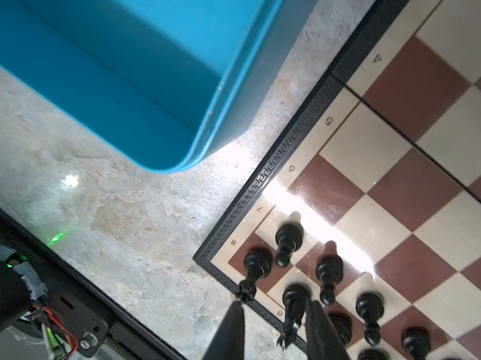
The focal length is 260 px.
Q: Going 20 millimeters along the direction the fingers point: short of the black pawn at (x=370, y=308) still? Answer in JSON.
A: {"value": true}
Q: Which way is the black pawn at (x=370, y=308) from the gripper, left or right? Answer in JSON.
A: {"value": "right"}
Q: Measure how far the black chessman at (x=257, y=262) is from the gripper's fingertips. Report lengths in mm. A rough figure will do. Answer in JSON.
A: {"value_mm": 63}
